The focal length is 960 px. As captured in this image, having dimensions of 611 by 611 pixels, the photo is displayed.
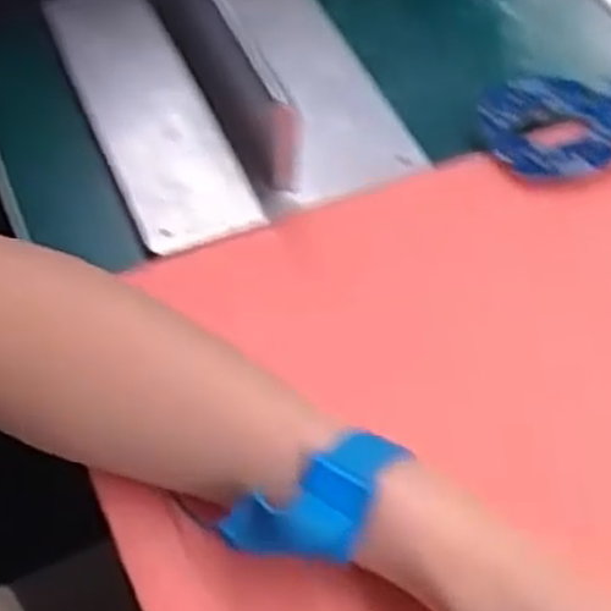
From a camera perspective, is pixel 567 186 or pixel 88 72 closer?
pixel 567 186

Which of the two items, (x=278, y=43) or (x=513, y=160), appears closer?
(x=513, y=160)

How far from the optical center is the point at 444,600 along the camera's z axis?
0.291m

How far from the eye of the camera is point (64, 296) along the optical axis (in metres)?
0.353

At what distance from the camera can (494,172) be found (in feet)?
1.494

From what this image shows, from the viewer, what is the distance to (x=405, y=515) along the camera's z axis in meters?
0.303

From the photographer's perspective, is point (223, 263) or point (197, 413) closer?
point (197, 413)

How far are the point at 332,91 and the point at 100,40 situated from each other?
13.0cm

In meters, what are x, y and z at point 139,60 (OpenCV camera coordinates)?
(-0.087, -0.129, 0.514)

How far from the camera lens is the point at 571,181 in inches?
17.91

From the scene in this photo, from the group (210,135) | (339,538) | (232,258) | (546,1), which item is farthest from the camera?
(546,1)

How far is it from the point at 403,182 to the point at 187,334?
0.505 ft

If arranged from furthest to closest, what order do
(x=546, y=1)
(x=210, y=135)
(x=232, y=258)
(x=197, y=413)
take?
(x=546, y=1) → (x=210, y=135) → (x=232, y=258) → (x=197, y=413)

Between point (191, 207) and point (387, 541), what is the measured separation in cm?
20.7

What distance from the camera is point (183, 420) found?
338 millimetres

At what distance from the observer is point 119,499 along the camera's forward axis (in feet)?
1.139

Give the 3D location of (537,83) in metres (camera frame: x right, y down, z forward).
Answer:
(0.115, -0.110, 0.488)

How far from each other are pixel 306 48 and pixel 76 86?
122mm

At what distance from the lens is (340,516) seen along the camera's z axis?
300 millimetres

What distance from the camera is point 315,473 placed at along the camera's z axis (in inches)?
12.02

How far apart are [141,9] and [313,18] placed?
9.5cm

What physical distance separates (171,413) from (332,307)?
127 mm

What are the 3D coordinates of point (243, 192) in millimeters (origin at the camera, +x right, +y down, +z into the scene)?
(-29, -53, 454)
